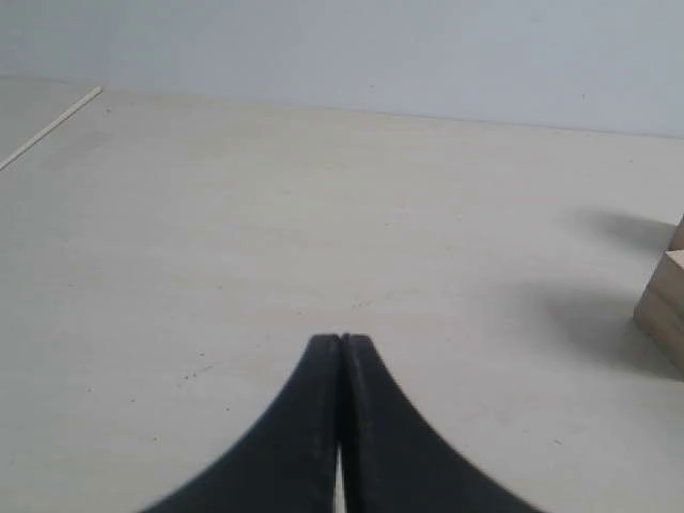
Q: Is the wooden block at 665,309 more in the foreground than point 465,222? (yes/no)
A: yes
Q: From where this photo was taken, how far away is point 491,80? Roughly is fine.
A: 63 cm
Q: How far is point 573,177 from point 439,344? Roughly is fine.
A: 29 cm
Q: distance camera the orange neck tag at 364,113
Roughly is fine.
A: not in view
